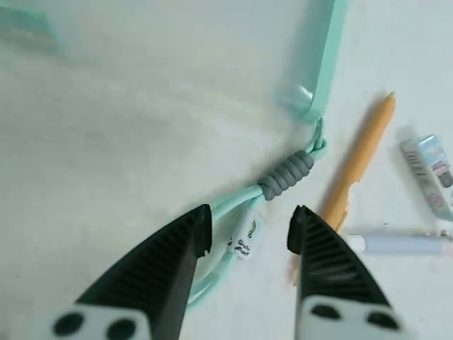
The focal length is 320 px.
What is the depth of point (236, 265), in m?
0.206
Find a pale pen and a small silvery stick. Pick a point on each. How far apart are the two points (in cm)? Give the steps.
Pale pen: pixel (400, 244), depth ~ 21.7 cm
Small silvery stick: pixel (431, 173), depth ~ 21.7 cm
Difference in the image plane ~ 5.2 cm
Depth difference = 21.7 - 21.7 = 0.0 cm
Straight-line distance = sqrt(difference in the image plane**2 + depth difference**2) = sqrt(5.2**2 + 0.0**2) = 5.2 cm
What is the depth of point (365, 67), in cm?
22.2
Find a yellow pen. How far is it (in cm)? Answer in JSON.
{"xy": [357, 166], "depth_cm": 21.3}
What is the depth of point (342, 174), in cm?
21.7
